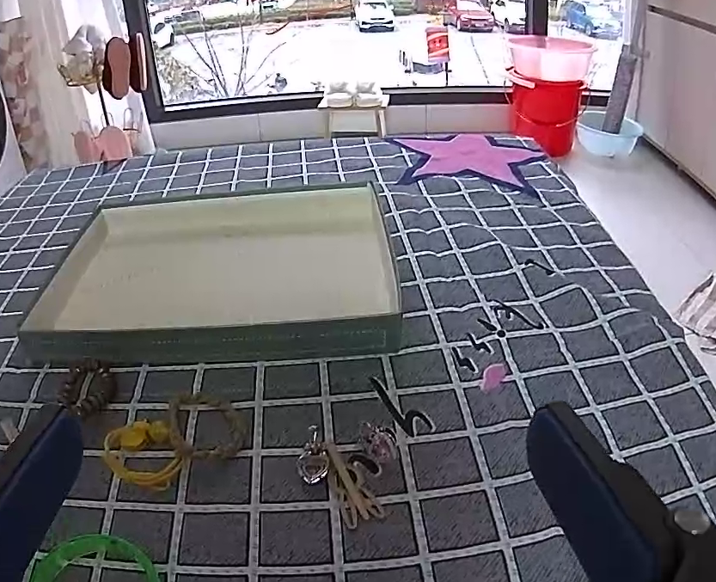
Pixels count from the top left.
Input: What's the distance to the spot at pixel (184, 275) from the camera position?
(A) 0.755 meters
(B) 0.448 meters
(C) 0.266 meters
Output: B
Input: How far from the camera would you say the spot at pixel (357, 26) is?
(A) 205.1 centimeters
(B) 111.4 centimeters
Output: A
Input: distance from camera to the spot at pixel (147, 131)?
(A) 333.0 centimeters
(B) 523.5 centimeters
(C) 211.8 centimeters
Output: C
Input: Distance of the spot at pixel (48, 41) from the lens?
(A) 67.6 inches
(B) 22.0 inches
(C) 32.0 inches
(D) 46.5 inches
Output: A
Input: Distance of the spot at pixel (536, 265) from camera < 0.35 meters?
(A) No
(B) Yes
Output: A
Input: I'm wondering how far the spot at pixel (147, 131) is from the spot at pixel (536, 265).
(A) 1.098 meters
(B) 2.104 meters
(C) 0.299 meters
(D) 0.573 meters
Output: B
